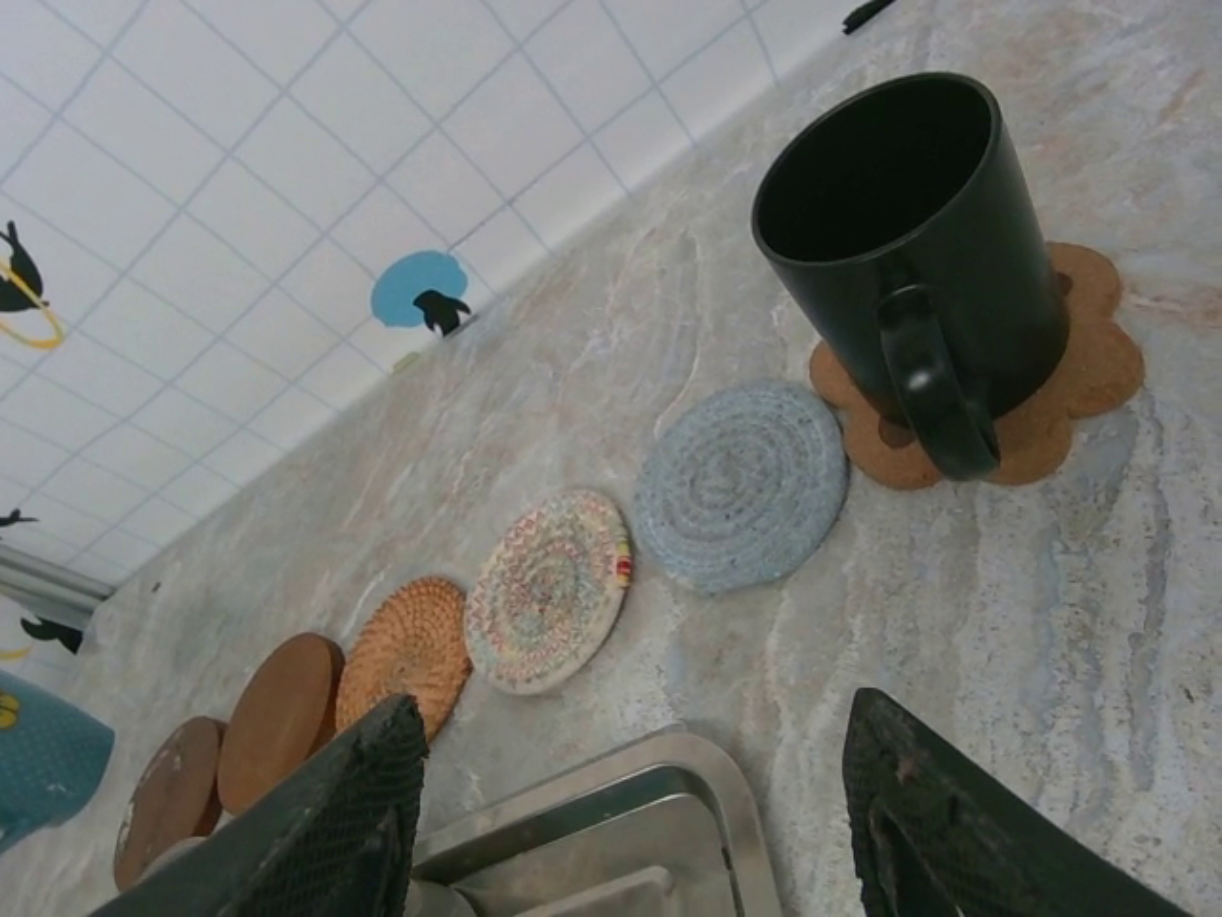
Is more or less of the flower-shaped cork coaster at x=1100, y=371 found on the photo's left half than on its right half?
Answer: Less.
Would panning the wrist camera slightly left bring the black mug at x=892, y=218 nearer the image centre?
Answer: No.
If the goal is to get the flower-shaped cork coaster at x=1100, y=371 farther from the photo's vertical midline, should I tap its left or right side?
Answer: Left.
